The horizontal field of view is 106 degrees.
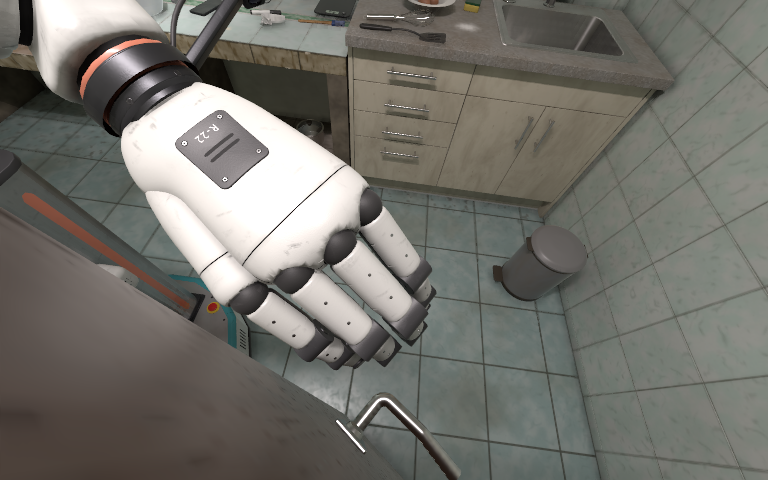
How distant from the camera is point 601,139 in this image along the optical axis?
1355mm

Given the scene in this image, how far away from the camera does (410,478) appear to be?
1122 mm

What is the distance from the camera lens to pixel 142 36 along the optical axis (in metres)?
0.167

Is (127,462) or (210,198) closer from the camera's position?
(127,462)

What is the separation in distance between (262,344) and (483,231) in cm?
135.2

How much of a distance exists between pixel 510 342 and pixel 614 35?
143.4 centimetres

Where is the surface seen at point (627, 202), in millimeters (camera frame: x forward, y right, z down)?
(1226, 1024, -158)

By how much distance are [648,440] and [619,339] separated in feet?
1.108

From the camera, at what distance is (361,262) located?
16.9 centimetres

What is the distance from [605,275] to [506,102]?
34.53 inches

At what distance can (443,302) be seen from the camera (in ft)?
4.963

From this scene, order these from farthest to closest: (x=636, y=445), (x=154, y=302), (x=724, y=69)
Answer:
(x=636, y=445) → (x=724, y=69) → (x=154, y=302)

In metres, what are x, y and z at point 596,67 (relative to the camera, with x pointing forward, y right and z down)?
(1.085, 0.791, -0.642)

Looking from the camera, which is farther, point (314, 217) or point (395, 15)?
point (395, 15)

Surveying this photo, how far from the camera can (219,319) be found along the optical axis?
44.59 inches

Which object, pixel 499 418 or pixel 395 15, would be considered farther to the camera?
pixel 499 418

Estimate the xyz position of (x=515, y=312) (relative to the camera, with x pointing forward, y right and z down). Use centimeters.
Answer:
(151.3, 68.3, 37.6)

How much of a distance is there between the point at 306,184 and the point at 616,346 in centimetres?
149.0

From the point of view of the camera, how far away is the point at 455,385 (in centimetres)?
130.8

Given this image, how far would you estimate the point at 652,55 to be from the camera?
46.19 inches

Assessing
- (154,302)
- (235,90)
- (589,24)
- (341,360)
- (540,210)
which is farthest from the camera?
(235,90)

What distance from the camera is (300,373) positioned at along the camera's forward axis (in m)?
1.287

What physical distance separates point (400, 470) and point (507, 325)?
803mm
